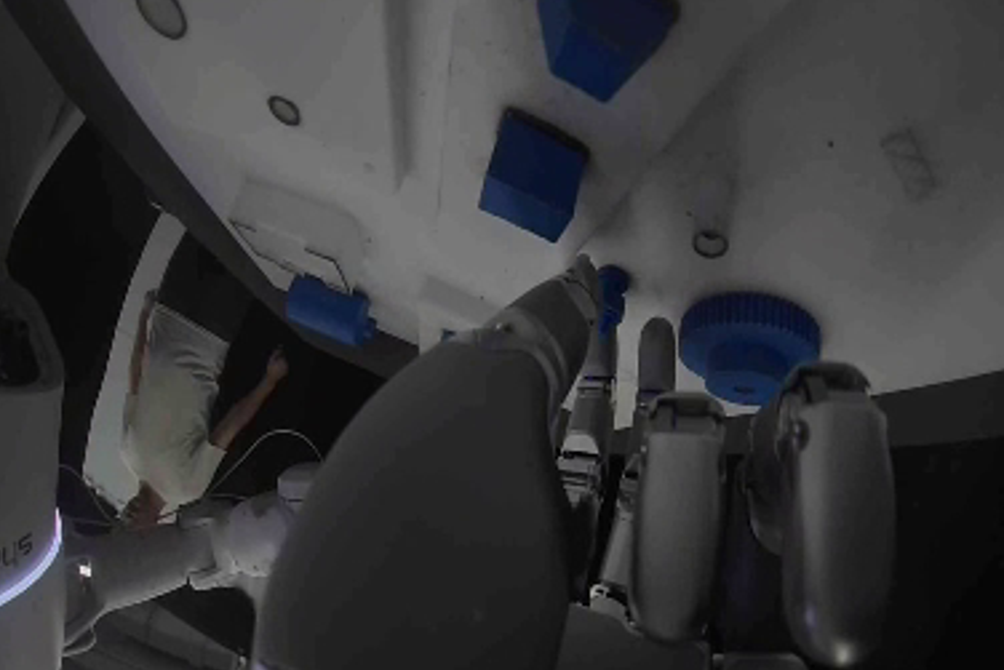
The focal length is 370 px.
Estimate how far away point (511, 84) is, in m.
0.070
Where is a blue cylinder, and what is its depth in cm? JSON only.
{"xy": [340, 318], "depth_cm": 25.5}
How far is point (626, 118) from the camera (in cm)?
6.9
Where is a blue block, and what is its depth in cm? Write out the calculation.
Location: (532, 174)
Endpoints: (491, 158), (575, 193)
Span in pixels = √((575 − 491)² + (193 − 158)²) = 91 px
True span ≈ 2.0 cm
Depth = focal length × true span / span in pixels = 370 × 2.0 / 91 = 8.1 cm
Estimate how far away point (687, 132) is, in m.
0.075
